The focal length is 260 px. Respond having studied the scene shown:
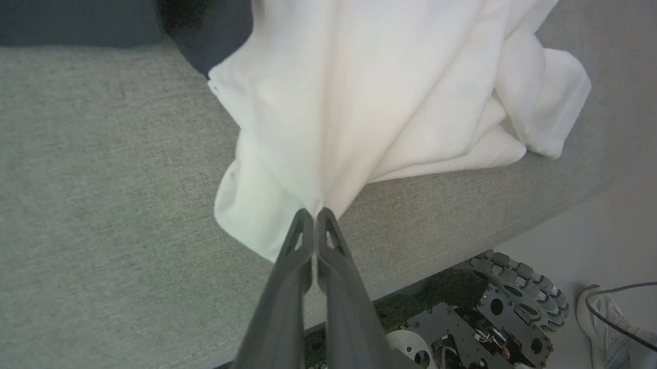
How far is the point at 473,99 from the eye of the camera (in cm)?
13.7

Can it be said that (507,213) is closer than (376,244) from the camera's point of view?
No

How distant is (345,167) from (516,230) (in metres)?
0.161

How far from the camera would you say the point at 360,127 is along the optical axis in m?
0.120

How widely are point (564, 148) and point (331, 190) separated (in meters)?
0.208

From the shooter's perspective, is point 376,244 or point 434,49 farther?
point 376,244

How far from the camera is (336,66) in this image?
0.409 feet

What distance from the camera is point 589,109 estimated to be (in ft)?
0.679

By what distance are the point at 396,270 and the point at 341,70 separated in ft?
0.398

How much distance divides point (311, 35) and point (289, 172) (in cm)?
6.7

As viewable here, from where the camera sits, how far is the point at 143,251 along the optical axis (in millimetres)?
121

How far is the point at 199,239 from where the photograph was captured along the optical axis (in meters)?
0.127

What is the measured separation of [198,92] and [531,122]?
0.205 meters

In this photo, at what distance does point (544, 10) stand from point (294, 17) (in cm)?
19.1

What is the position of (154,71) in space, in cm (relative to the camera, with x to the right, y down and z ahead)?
(-8.6, -5.6, 12.2)

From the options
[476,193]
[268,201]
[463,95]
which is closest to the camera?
[268,201]

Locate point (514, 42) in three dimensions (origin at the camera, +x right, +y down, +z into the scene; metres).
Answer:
(0.117, -0.089, 0.157)

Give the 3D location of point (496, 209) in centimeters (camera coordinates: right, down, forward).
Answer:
(12.0, 1.8, 18.5)

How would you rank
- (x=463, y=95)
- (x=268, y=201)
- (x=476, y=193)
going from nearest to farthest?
1. (x=268, y=201)
2. (x=463, y=95)
3. (x=476, y=193)

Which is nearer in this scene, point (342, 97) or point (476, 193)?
point (342, 97)

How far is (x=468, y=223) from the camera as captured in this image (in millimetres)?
179

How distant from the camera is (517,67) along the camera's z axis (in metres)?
0.156

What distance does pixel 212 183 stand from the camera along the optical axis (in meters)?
0.129
